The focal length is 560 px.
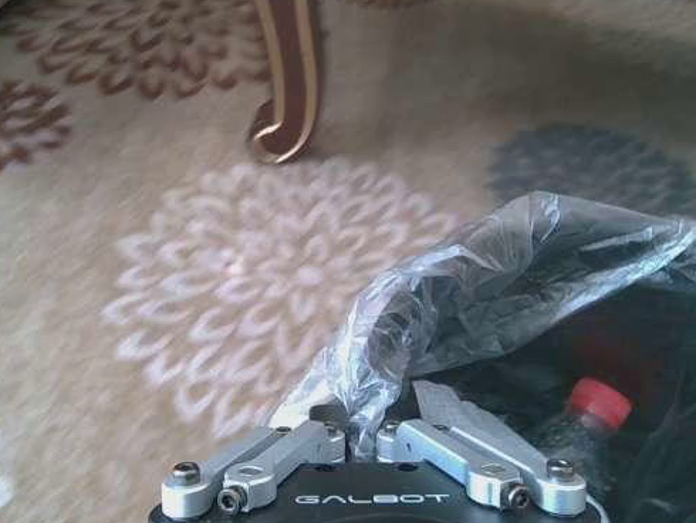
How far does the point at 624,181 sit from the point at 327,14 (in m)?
0.62

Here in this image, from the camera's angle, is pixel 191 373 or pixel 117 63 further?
pixel 117 63

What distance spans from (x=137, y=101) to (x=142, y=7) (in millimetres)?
285

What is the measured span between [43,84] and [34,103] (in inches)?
1.83

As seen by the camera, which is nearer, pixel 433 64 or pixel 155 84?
pixel 155 84

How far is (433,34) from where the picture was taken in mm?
1087

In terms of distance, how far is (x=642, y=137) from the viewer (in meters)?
0.95

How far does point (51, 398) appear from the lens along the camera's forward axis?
51.6cm

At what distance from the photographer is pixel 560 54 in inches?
43.56

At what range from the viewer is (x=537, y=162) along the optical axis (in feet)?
2.84

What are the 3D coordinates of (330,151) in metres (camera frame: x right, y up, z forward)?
(-0.027, 0.159, 0.818)

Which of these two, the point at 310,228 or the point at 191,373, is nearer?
the point at 191,373

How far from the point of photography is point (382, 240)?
714mm

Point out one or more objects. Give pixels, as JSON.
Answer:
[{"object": "clear liner", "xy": [493, 280]}]

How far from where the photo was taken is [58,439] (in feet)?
1.61

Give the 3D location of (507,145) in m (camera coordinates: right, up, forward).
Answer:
(0.246, 0.179, 0.884)

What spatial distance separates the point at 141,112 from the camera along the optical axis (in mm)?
818

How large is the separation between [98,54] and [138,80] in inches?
3.86
